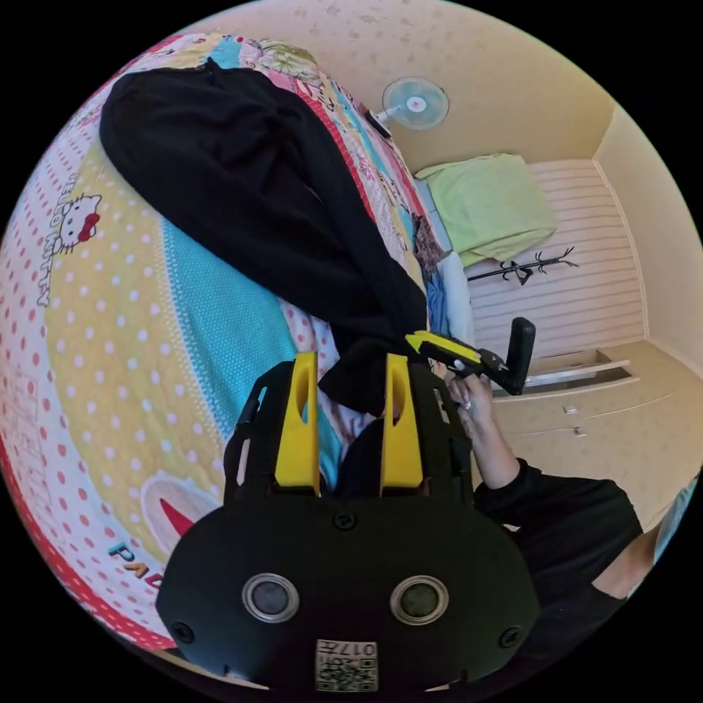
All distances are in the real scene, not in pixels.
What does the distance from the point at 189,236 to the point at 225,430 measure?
161mm

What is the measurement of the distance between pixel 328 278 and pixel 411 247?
0.436 m

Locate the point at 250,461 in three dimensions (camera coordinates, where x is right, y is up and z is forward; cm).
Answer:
(-3.8, -3.7, 6.4)

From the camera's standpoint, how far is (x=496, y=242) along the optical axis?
4.246 feet

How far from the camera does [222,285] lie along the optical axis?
5.71 inches

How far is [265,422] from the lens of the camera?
0.256ft

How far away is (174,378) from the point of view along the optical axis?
10.8 centimetres

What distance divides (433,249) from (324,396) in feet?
2.331

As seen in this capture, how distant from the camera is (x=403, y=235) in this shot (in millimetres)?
505

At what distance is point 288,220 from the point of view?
18.5 cm

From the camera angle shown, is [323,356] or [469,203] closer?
[323,356]

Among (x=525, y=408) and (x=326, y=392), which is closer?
(x=326, y=392)

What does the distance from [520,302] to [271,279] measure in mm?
2161

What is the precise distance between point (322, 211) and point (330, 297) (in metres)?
0.131

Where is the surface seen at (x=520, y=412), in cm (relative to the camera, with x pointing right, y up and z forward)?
(104.7, -34.1, 103.6)

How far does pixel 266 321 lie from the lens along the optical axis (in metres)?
0.178

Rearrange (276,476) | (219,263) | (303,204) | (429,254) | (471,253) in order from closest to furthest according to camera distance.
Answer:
(276,476)
(219,263)
(303,204)
(429,254)
(471,253)

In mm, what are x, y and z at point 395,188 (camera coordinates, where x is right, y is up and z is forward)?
(141, 593, 566)

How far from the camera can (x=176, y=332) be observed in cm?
11.1

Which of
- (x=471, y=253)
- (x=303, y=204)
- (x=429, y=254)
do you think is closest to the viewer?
(x=303, y=204)

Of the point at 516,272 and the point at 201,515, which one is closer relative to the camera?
the point at 201,515

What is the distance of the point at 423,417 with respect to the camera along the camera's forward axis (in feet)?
0.267
